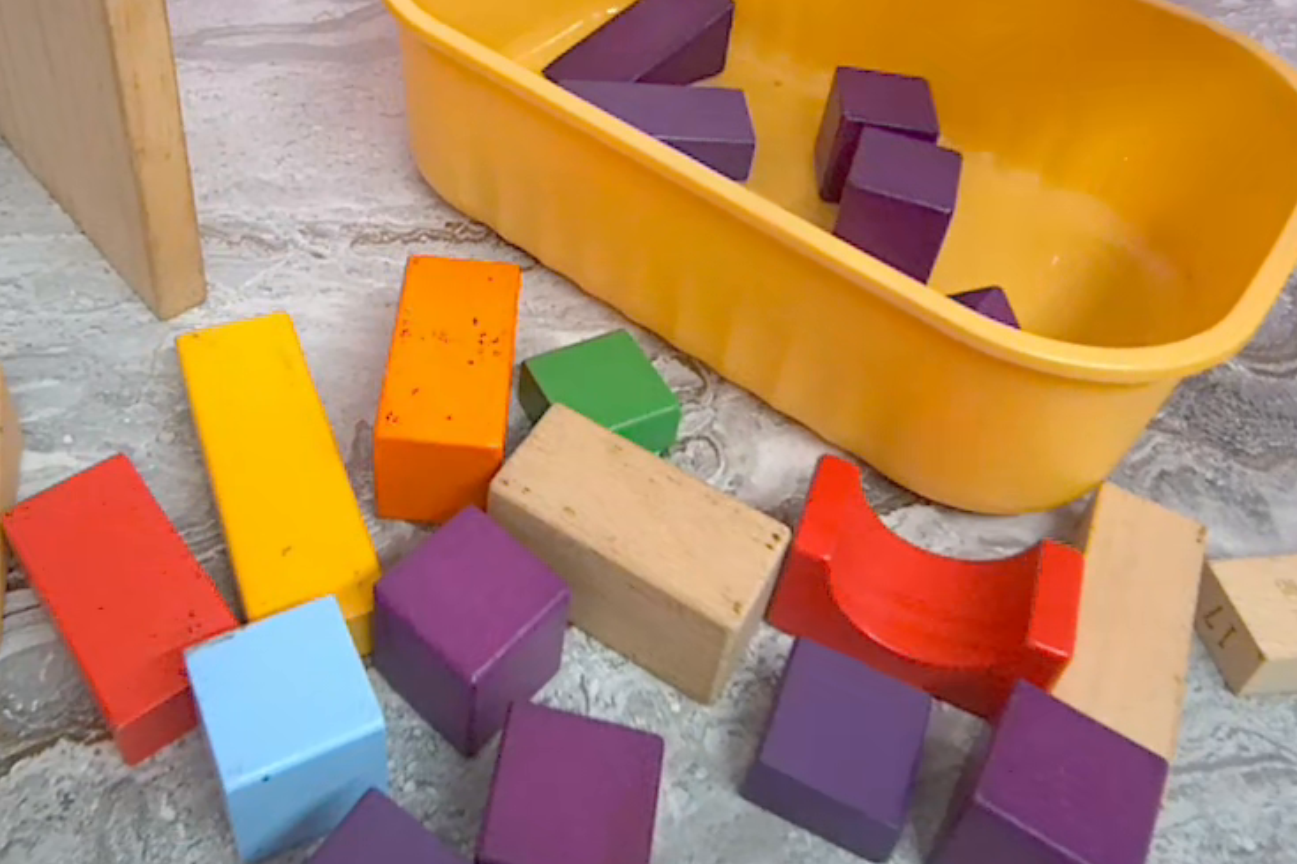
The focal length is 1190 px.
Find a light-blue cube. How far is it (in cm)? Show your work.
Position in the image: (285, 691)
Edges: (213, 754), (377, 700)
Apparent span = √((377 - 213)² + (754 - 700)²) = 173 px
Physical span ≈ 3.0 cm
Depth = focal length × physical span / apparent span = 1190 × 3.0 / 173 = 20.6 cm
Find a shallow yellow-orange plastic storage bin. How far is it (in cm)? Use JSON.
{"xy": [1145, 140], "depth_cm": 35.5}
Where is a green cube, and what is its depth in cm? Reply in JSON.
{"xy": [591, 375], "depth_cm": 30.0}
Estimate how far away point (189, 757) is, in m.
0.24
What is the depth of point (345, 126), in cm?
39.1
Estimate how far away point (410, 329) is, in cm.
28.7
